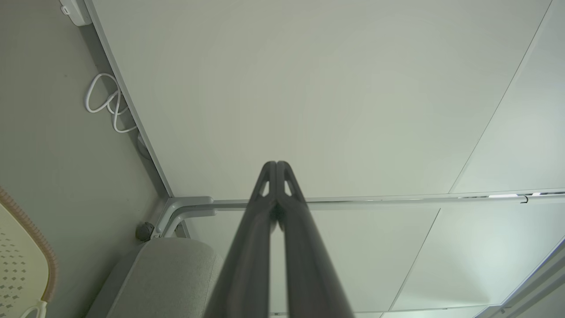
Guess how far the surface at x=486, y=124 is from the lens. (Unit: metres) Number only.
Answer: 0.721
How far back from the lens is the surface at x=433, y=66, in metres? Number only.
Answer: 0.620
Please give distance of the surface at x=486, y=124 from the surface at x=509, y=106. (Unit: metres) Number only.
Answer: 0.085
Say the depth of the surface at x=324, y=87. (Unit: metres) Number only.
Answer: 0.653
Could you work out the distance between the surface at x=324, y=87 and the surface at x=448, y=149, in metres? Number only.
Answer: 0.530
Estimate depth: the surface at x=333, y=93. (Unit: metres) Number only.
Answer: 0.665
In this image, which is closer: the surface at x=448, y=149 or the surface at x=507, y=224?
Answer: surface at x=448, y=149
